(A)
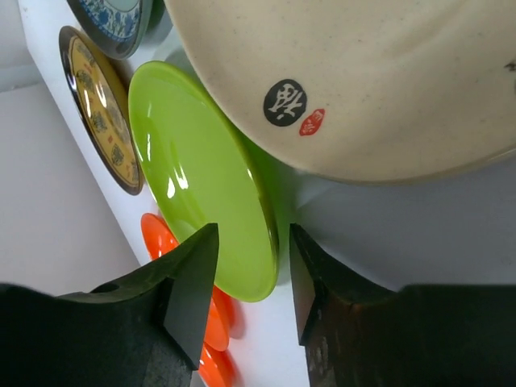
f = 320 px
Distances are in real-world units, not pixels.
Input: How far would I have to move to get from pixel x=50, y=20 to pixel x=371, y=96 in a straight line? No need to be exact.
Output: 41 cm.
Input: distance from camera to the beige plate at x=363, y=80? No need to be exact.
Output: 9 cm.
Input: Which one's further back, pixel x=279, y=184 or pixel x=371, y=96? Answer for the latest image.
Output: Pixel x=279, y=184.
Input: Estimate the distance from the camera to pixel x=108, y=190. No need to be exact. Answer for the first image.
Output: 51 cm.
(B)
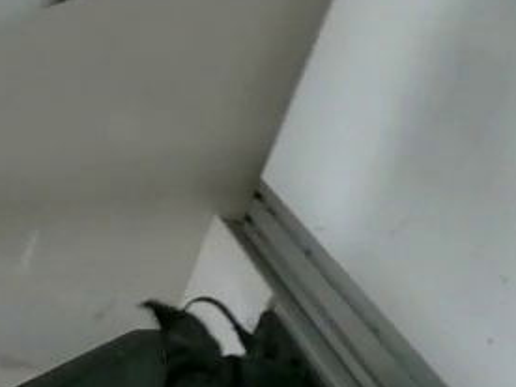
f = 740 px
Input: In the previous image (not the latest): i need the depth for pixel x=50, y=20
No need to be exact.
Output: 35 cm.
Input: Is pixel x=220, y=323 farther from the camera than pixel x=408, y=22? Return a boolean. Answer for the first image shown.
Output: True
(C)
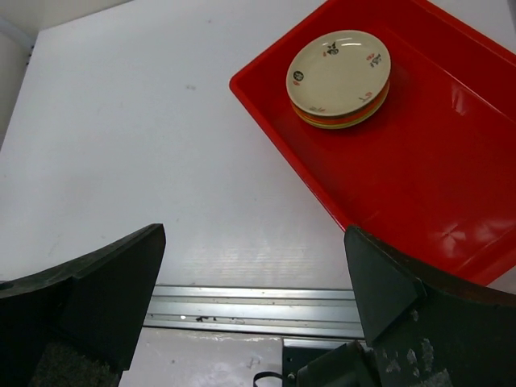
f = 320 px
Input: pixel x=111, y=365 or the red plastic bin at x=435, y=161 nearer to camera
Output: Pixel x=111, y=365.
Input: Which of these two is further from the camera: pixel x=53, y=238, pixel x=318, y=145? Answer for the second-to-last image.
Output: Pixel x=53, y=238.
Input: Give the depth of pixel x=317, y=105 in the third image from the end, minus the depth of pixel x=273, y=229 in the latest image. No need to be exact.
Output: -39 cm.
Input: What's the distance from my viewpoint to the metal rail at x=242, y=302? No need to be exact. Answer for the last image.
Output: 47 cm.
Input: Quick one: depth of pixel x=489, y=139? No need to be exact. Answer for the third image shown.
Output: 42 cm.
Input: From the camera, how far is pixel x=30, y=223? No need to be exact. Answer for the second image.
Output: 81 cm.
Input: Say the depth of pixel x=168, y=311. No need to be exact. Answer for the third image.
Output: 51 cm.
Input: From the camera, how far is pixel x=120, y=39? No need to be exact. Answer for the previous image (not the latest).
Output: 78 cm.
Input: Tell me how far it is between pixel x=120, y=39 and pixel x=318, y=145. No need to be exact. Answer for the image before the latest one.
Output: 23 cm.
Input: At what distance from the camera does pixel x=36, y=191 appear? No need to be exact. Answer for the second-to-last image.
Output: 80 cm.
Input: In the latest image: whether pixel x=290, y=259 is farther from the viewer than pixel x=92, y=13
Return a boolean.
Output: False
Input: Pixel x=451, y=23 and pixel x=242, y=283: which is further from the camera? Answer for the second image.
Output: Pixel x=242, y=283.
